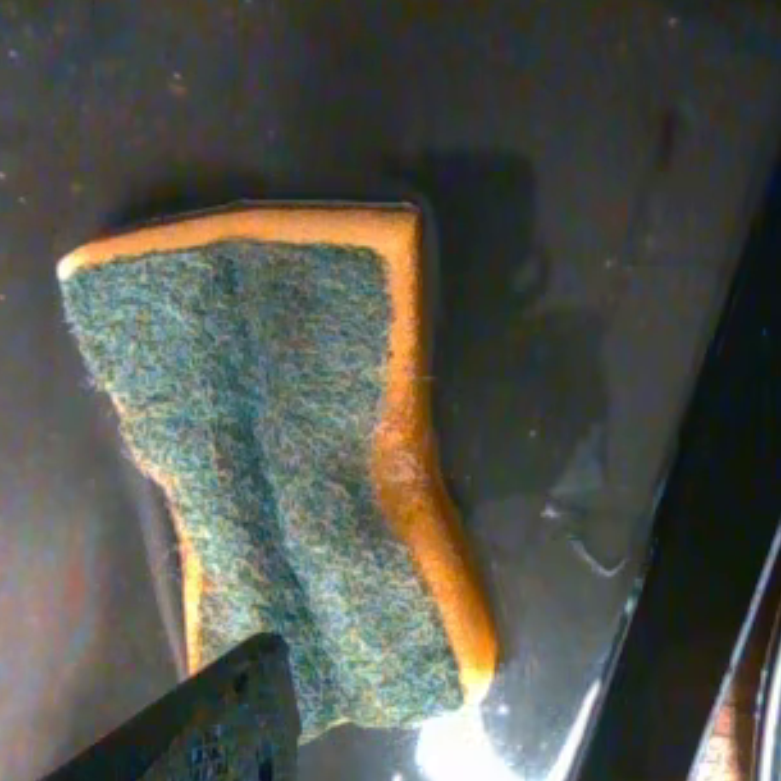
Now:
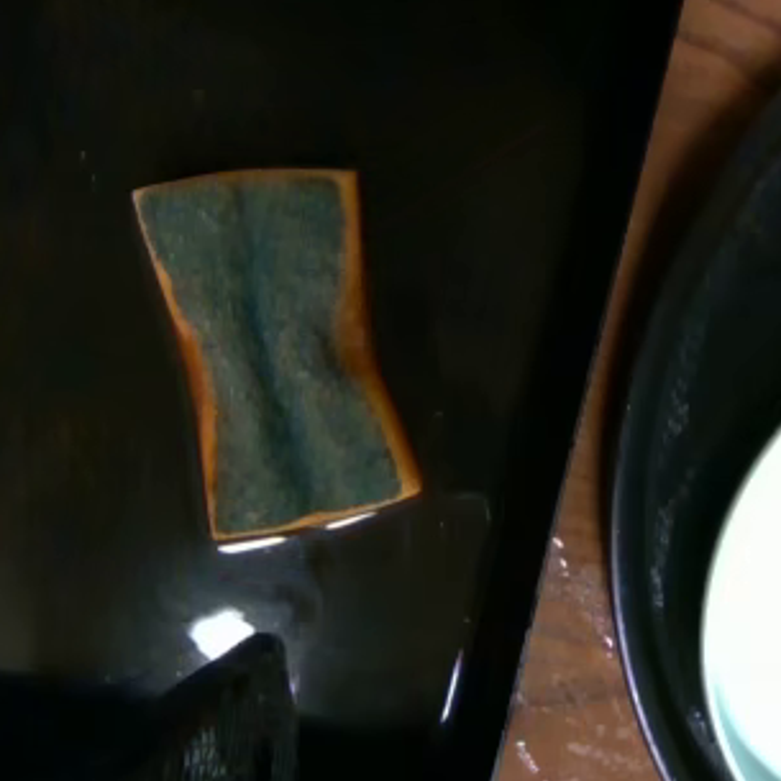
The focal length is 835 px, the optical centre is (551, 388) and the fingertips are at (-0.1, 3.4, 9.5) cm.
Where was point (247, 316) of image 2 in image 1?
[240, 451]
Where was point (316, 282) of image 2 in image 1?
[343, 408]
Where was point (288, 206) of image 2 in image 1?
[300, 289]
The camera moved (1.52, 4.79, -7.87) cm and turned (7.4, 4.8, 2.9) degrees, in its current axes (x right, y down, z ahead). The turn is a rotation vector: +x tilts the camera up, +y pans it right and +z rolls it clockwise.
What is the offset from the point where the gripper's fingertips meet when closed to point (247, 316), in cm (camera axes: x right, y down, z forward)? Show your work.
In image 1: (240, 451)
Lens distortion: small
Without the rotation = (240, 451) rotated by (-7.4, -4.8, -2.9) degrees = (157, 584)
Parallax in y = 584 − 316 = 268 px
Pixels from centre = 584 − 388 = 196 px
Depth = (focal length × move down − pixels from centre × move ahead) / parallax = (835 × 4.79 − 196 × (-7.87)) / 268 = (3999.65 − (-1542.52)) / 268 = 5542.17 / 268 = 20.7 cm
Right of the camera = (x − centre x) × depth / focal length = (247 − 551) × 20.7 / 835 = -7.5 cm
Down from the camera = (y − centre y) × depth / focal length = (316 − 388) × 20.7 / 835 = -1.8 cm
Offset = (right, down, depth) − fingertips = (-7.5, -1.8, 20.7) − (-0.1, 3.4, 9.5) = (-7.4, -5.2, 11.2) cm
Between the fingers? no
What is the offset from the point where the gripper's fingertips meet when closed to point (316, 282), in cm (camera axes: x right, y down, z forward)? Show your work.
In image 1: (343, 408)
Lens distortion: small
Without the rotation = (343, 408) rotated by (-7.4, -4.8, -2.9) degrees = (268, 532)
Parallax in y = 532 − 282 = 250 px
Pixels from centre = 532 − 388 = 144 px
Depth = (focal length × move down − pixels from centre × move ahead) / parallax = (835 × 4.79 − 144 × (-7.87)) / 250 = (3999.65 − (-1133.28)) / 250 = 5132.93 / 250 = 20.5 cm
Right of the camera = (x − centre x) × depth / focal length = (316 − 551) × 20.5 / 835 = -5.8 cm
Down from the camera = (y − centre y) × depth / focal length = (282 − 388) × 20.5 / 835 = -2.6 cm
Offset = (right, down, depth) − fingertips = (-5.8, -2.6, 20.5) − (-0.1, 3.4, 9.5) = (-5.7, -6.0, 11.0) cm
Between the fingers? no
